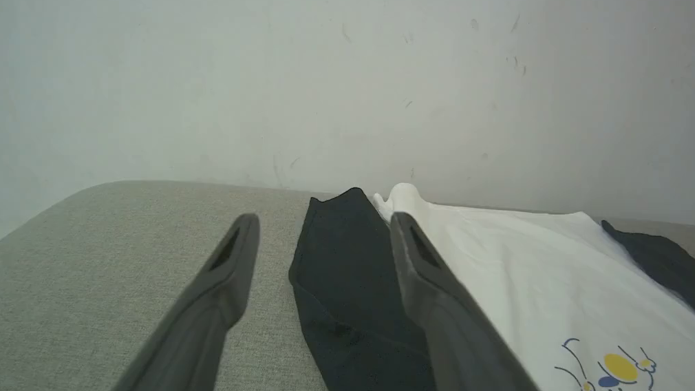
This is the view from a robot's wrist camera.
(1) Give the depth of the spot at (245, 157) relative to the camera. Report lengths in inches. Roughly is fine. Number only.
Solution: 26
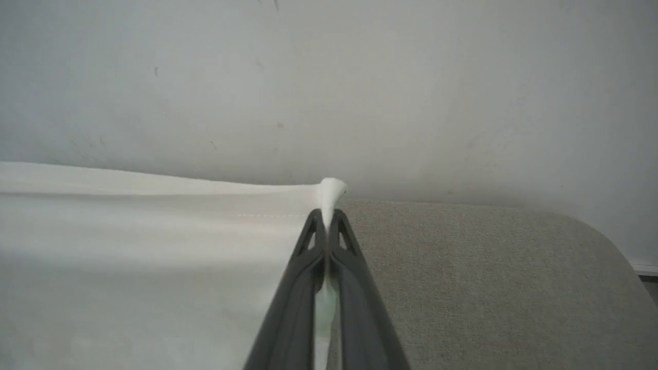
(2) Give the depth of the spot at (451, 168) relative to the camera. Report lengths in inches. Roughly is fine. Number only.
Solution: 15
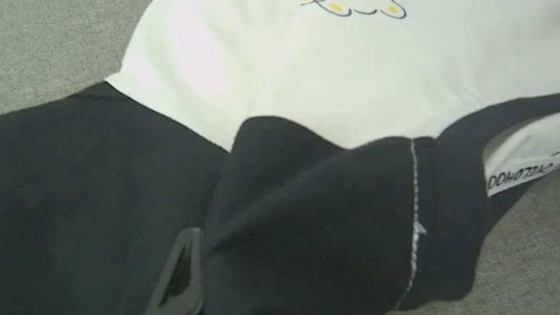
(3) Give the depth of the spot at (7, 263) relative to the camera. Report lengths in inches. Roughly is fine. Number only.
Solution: 5
